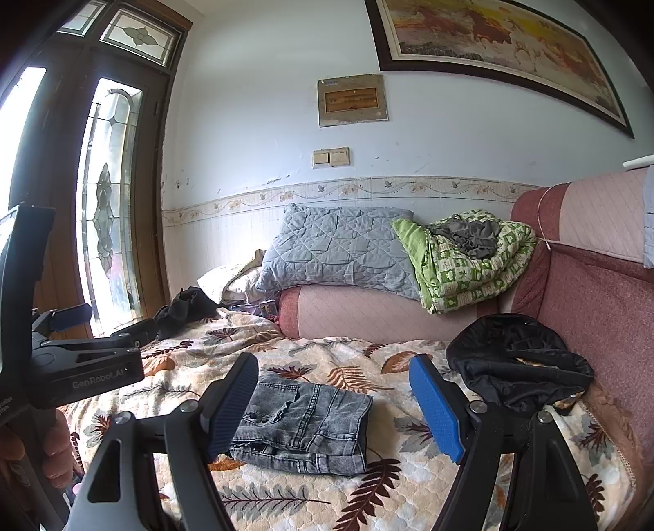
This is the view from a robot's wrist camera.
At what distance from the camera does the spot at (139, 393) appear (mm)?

449 mm

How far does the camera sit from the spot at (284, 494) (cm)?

26 cm

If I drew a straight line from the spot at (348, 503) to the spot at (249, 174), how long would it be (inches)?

52 in

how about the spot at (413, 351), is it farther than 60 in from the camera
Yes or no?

no

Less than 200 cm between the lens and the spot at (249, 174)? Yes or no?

yes

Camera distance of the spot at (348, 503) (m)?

0.25 m

